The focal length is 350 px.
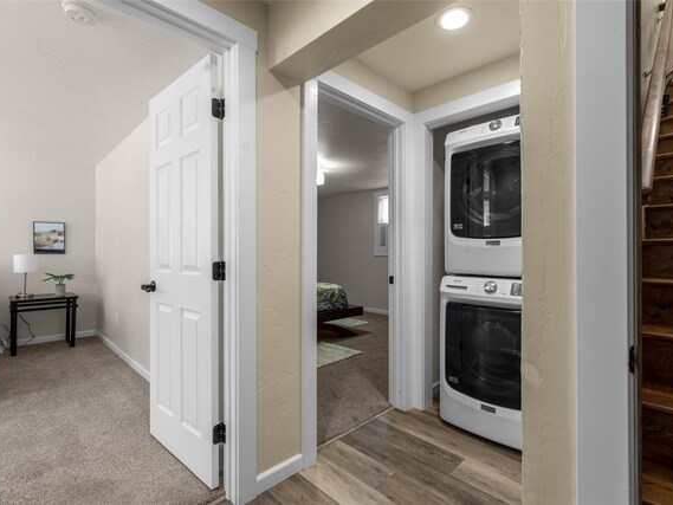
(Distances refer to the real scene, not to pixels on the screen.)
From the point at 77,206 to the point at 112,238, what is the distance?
119cm

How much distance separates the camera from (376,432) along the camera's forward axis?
87.7 inches

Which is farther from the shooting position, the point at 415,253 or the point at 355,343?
the point at 355,343

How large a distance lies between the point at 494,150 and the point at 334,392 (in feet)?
7.07

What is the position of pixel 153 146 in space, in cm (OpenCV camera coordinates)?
(-109, -64, 214)

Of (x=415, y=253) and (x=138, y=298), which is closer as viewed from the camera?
(x=415, y=253)

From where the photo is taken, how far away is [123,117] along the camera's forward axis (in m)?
3.20

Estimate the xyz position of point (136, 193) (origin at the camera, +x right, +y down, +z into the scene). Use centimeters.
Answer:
(-189, -56, 340)

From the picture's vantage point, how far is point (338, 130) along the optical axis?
3.61 m

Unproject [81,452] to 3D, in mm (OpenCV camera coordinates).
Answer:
(-1454, 1141, 2053)

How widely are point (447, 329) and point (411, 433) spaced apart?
0.70 m

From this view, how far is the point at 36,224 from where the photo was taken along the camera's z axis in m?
4.50

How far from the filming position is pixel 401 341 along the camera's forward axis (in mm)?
2527

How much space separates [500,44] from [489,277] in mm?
1363

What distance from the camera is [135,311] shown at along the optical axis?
341cm

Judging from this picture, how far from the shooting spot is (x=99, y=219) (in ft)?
15.4

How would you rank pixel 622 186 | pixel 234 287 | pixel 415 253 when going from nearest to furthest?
pixel 622 186 → pixel 234 287 → pixel 415 253

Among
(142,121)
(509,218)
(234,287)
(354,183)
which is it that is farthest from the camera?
(354,183)

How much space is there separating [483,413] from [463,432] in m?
0.23

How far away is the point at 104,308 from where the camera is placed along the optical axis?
14.6ft

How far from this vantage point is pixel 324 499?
162 centimetres

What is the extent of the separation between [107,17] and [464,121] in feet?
7.45

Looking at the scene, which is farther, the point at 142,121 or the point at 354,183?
the point at 354,183
